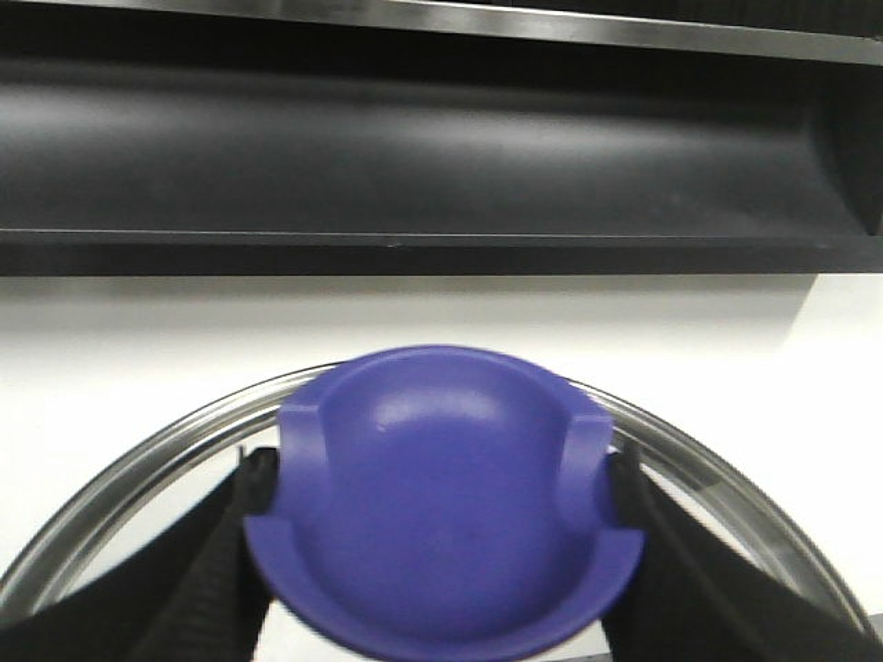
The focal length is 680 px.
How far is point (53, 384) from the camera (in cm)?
38.4
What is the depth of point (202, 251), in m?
0.320
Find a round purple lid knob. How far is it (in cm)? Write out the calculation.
Pixel: (436, 527)
Edges: (272, 504), (611, 504)
Apparent span = 611 − 272 = 339 px
Physical span ≈ 5.3 cm
Distance = focal length × physical span / apparent span = 680 × 5.3 / 339 = 10.6 cm
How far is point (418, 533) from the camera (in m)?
0.107
